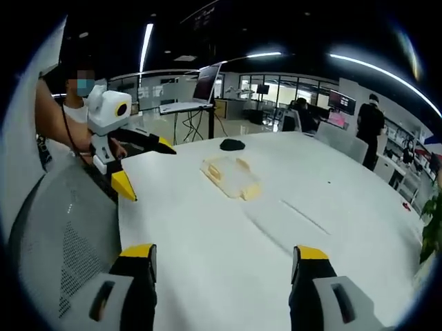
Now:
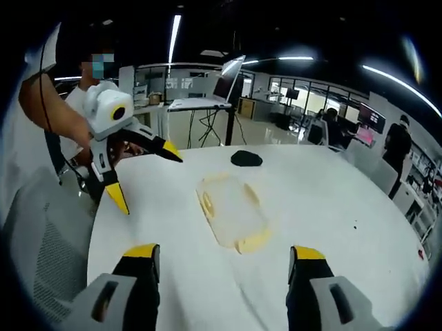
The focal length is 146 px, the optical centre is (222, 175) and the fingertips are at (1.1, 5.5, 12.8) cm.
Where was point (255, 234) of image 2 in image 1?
[252, 188]
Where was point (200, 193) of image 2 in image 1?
[205, 169]
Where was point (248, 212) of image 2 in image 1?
[243, 176]
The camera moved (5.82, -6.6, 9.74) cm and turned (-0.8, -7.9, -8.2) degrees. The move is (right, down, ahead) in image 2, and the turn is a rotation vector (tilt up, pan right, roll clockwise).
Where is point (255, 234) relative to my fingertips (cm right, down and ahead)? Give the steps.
Match in image 1: (252, 188)
Lens distortion: too large to triangulate
Depth ~ 24.3 cm
Right of the camera ~ 6.0 cm
Down from the camera ~ 10.6 cm
From the fingertips = (right, down, depth) - fingertips = (6.0, 10.6, 24.3) - (1.1, 5.5, 12.8) = (4.9, 5.1, 11.5) cm
If I closed now, would that point be between the fingertips? no
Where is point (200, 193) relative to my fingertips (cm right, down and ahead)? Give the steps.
Match in image 1: (205, 169)
Lens distortion: small
With the camera's turn undone = (205, 169) rotated by (0.8, 7.9, 8.2) degrees = (226, 166)
Disparity in y = 166 - 193 = -27 px
Pixels from centre = 166 - 175 = -9 px
Depth = (focal length * move down - pixels from centre * move ahead) / disparity = (146 * (-6.6) - (-9) * 9.74) / (-27) = (-963.6 - (-87.66)) / (-27) = -875.94 / (-27) = 32.4 cm
Right of the camera = (x - centre x) * depth / focal length = (200 - 222) * 32.4 / 146 = -4.9 cm
Down from the camera = (y - centre y) * depth / focal length = (193 - 175) * 32.4 / 146 = 4.0 cm
From the fingertips = (right, down, depth) - fingertips = (-4.9, 4.0, 32.4) - (1.1, 5.5, 12.8) = (-6.0, -1.5, 19.6) cm
If I closed now, would that point be between the fingertips? no
